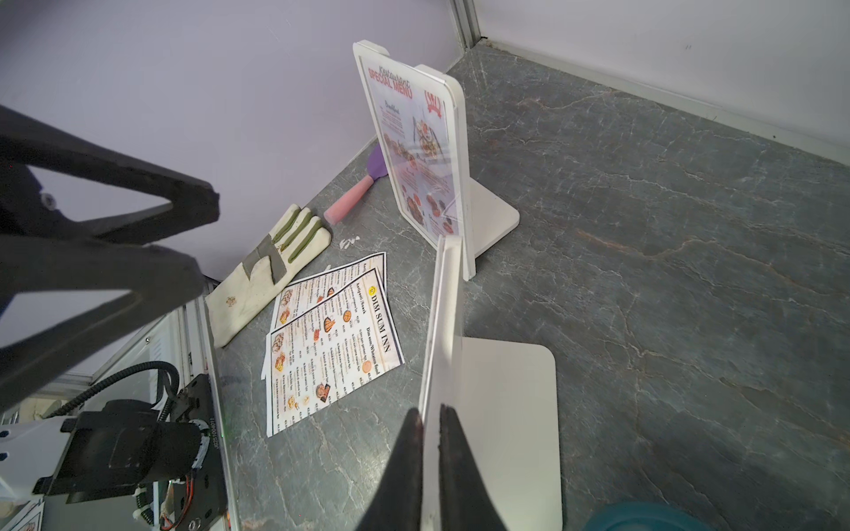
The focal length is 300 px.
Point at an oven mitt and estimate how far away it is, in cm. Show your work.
Pixel: (296, 240)
Edge pixels: (210, 322), (318, 217)
Apparent span = sqrt((318 - 210)^2 + (322 - 217)^2) = 151 px
Real span: about 25.9 cm
Distance from the camera = focal length * real span / apparent span = 300 * 25.9 / 151 = 51.5 cm
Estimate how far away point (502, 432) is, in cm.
28.3
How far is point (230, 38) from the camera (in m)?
0.427
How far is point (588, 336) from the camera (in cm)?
29.3
